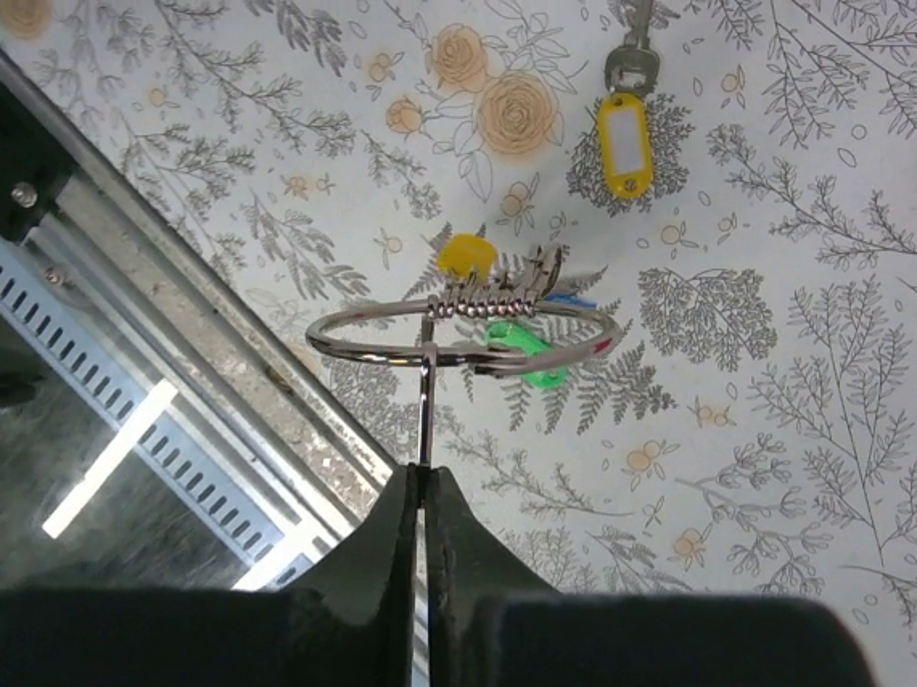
Hooking the yellow key at x=623, y=116 and towing it rightward across the picture would take it which way, away from the centre or toward the centre? Answer in JSON. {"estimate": "away from the centre"}
Cropping in from just one edge, from which edge, top or bottom, would the green key at x=505, y=333 survive longer than the yellow key at x=623, y=116? Answer in JSON. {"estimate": "top"}
